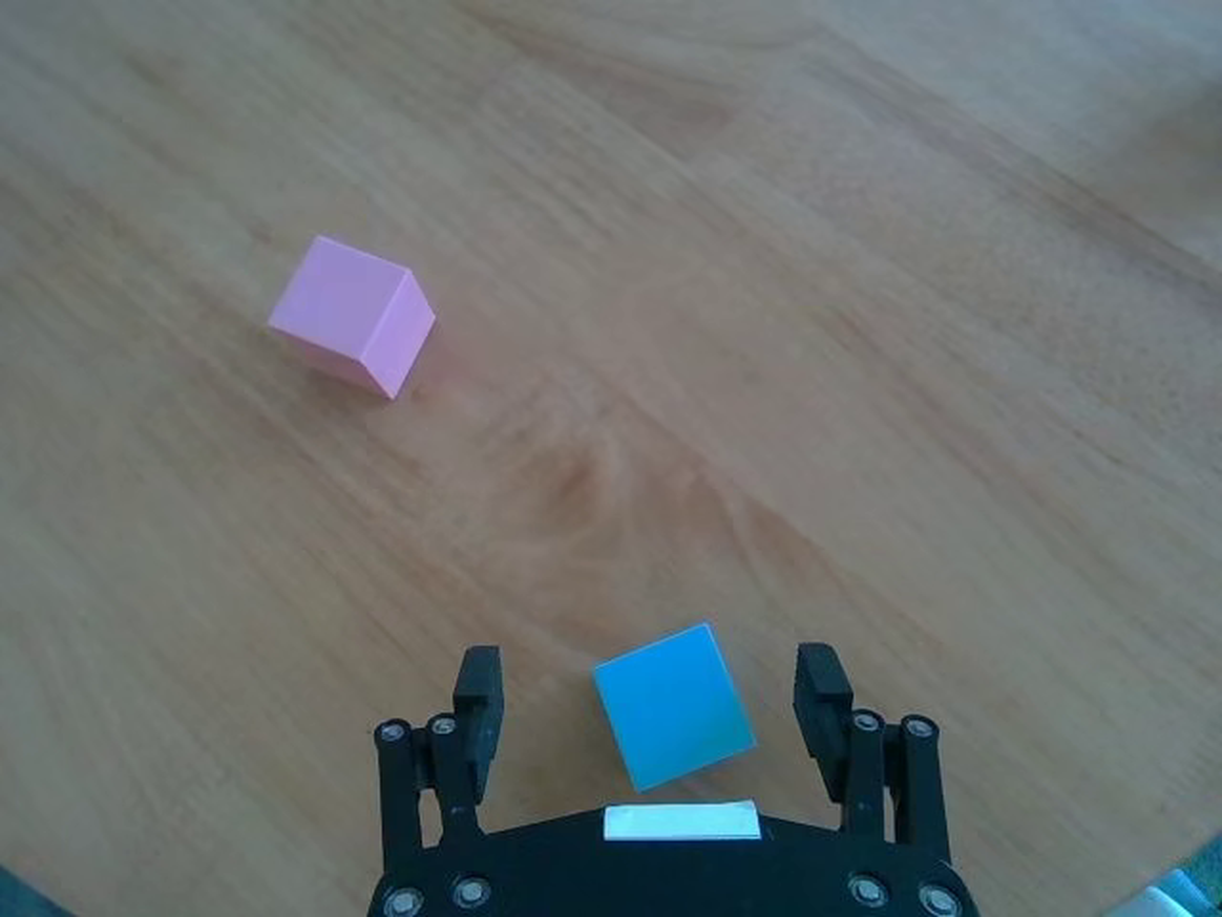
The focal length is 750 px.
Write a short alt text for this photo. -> Robot gripper and two coloured blocks on a wooden tabletop.
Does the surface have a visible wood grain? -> Yes, wood grain is visible across the surface.
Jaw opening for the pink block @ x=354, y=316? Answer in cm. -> 4.1 centimetres
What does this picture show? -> A black two-fingered gripper is open over a wooden surface, with a blue block between its fingers and a pink block farther away.
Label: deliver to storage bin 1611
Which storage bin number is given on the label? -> Bin 1611
